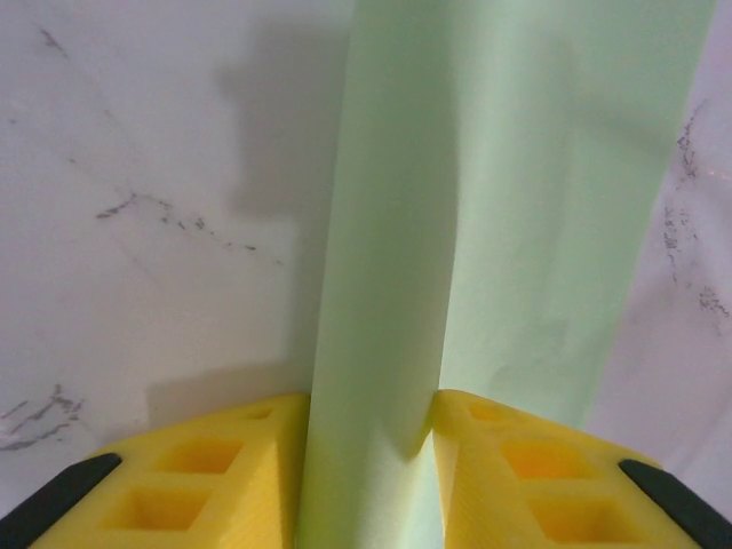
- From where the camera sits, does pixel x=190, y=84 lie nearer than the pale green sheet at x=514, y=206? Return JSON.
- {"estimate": true}
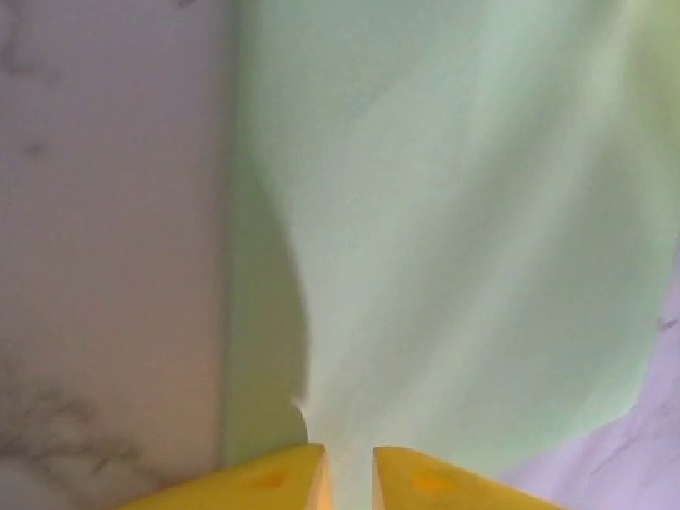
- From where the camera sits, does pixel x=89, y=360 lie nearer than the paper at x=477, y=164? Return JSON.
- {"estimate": true}
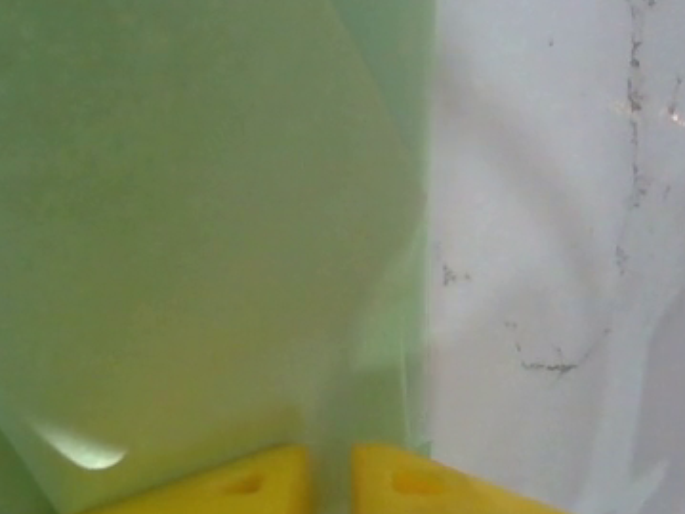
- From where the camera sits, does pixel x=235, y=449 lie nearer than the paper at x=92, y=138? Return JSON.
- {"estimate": false}
